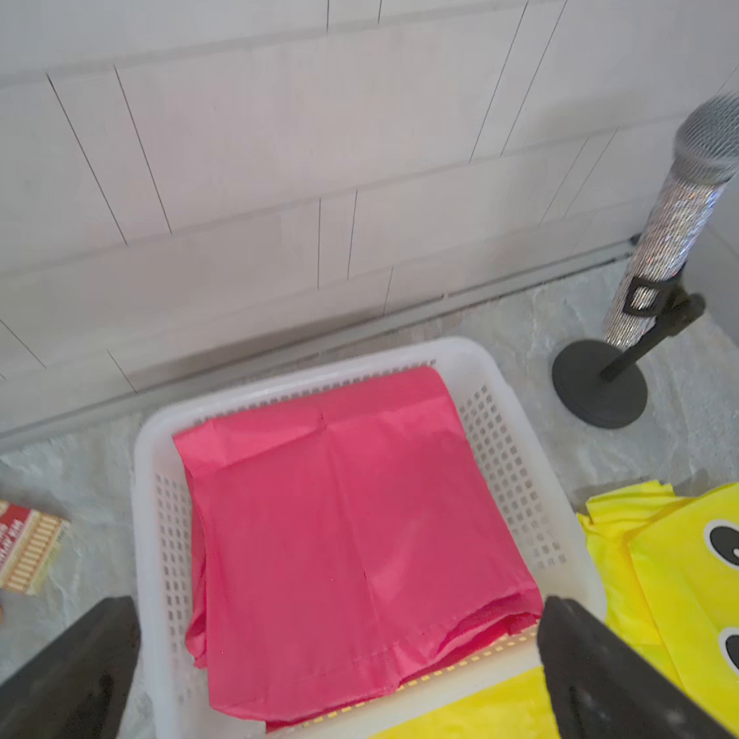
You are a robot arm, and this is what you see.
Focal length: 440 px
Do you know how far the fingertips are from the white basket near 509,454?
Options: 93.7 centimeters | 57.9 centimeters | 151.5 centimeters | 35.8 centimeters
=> 35.8 centimeters
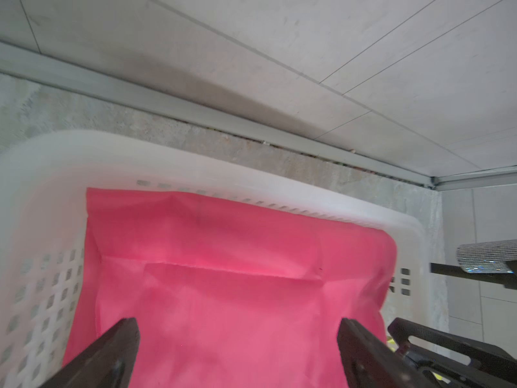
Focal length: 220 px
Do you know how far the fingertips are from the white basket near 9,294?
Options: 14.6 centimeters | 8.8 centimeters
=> 8.8 centimeters
